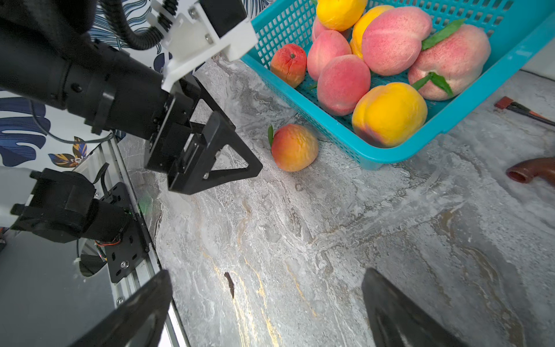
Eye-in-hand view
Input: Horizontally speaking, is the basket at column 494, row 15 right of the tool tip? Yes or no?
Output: yes
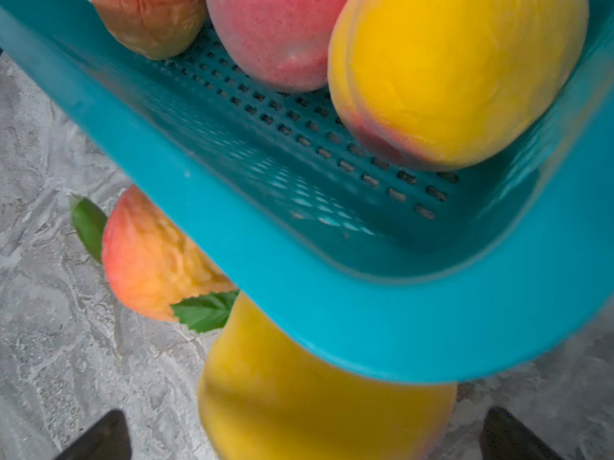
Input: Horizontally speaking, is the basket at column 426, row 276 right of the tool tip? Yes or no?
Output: yes
